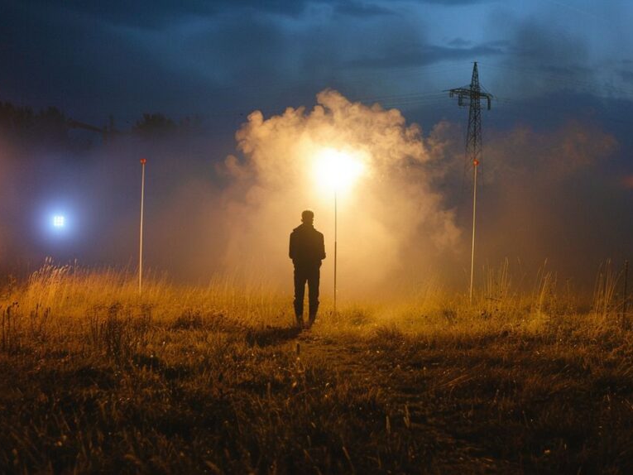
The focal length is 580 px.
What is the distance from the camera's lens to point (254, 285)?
1447 cm

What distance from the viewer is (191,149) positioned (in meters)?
30.4

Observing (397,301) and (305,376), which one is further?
(397,301)

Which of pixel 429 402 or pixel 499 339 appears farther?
pixel 499 339

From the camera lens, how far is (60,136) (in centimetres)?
4057

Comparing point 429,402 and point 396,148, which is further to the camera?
point 396,148

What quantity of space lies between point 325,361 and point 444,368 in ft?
4.53

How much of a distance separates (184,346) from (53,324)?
96.7 inches

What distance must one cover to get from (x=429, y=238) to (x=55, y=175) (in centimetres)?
2249

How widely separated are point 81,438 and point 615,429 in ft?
13.6

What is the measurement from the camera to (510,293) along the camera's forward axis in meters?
13.3

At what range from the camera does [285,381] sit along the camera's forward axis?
5848 mm

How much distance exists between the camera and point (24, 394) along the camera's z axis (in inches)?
215

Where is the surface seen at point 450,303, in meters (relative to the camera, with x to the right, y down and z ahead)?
(2.54, 1.25, 10.95)

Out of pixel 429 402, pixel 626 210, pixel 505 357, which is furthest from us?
pixel 626 210

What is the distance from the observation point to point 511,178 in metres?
26.8

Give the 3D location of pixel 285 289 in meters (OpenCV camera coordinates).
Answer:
(-0.81, 1.35, 15.21)

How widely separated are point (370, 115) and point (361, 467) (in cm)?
1111

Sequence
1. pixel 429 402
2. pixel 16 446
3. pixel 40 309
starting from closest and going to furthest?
pixel 16 446
pixel 429 402
pixel 40 309

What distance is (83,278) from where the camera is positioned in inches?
552

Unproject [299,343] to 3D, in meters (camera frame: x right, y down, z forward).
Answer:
(-0.22, 1.40, 7.69)

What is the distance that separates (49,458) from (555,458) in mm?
3610

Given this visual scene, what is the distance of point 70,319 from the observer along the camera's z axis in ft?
30.7
